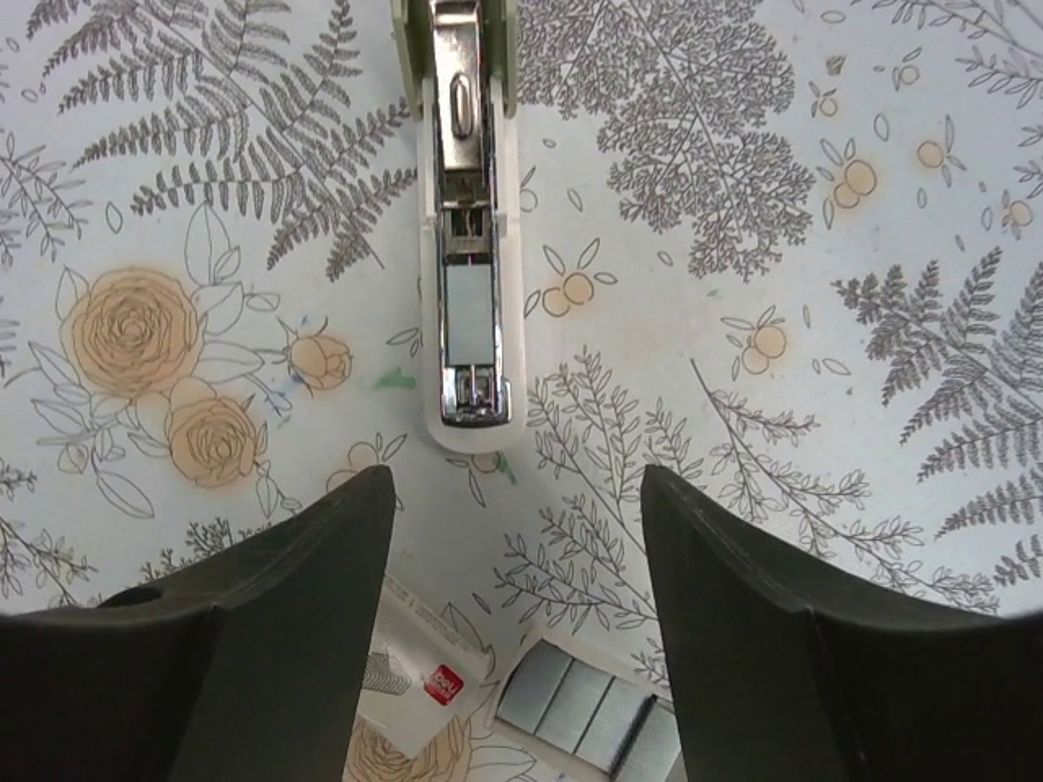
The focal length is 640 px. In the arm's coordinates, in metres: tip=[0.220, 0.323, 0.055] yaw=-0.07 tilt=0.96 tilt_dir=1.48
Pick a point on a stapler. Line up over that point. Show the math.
Stapler: at (458, 44)
Going straight down, the gripper lands at: (515, 475)
Error right in the image ≈ -0.014 m
Error up in the image ≈ 0.103 m
Image right, in the arm's axes = (cos(yaw), sin(yaw)) = (cos(-0.07), sin(-0.07)) = (0.998, -0.070)
Image up, in the arm's axes = (-sin(yaw), cos(yaw)) = (0.070, 0.998)
Move = error right × image right + error up × image up = -0.014 × (0.998, -0.070) + 0.103 × (0.070, 0.998) = (-0.007, 0.104) m
Goal = tip + move = (0.220, 0.323) + (-0.007, 0.104) = (0.213, 0.427) m
Length of the move = √((-0.007)² + 0.104²) = 0.104 m
Already lined up (within 0.02 m)? 0.104 ≥ 0.02, so no
